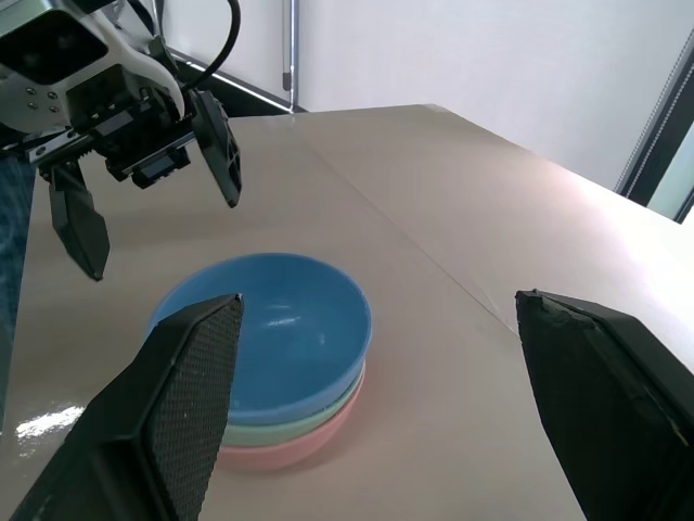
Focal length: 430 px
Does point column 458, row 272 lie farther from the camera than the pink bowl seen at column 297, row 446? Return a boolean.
True
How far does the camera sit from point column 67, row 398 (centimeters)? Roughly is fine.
29 cm.
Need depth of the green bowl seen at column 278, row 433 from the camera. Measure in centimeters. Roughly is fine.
24 cm.
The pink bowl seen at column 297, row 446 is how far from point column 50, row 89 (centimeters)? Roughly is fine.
24 cm.
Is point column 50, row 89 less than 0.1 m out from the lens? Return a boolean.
False
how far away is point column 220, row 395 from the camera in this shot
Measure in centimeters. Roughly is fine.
9 cm.
